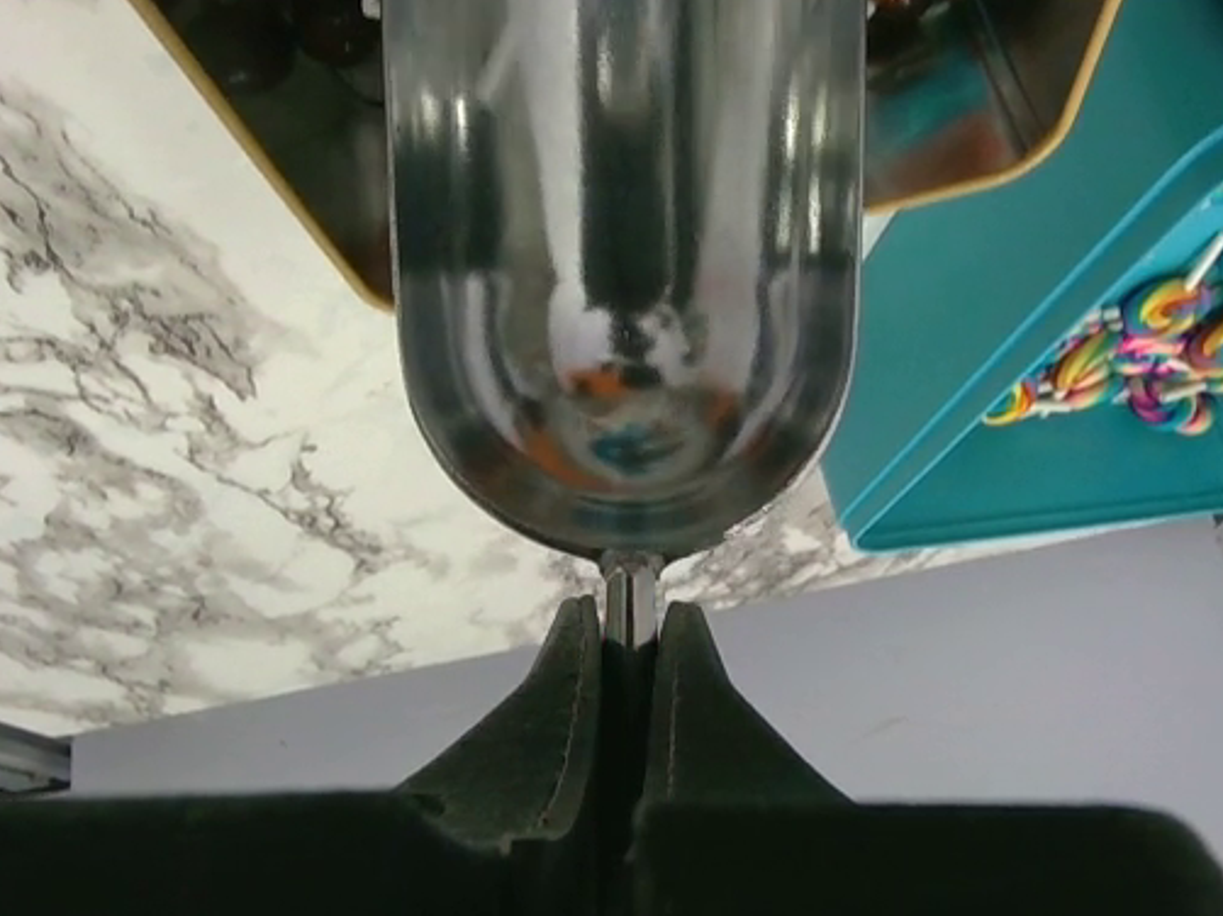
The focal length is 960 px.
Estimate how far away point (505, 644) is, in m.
0.518
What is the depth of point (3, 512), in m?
0.283
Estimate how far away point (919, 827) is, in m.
0.034
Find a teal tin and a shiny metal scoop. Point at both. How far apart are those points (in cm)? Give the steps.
Teal tin: pixel (980, 281), depth ~ 21.3 cm
Shiny metal scoop: pixel (629, 81), depth ~ 9.9 cm
Offset in the image plane ~ 7.2 cm
Depth offset = 21.3 - 9.9 = 11.4 cm
Distance = sqrt(offset in the image plane**2 + depth offset**2) = sqrt(7.2**2 + 11.4**2) = 13.5 cm
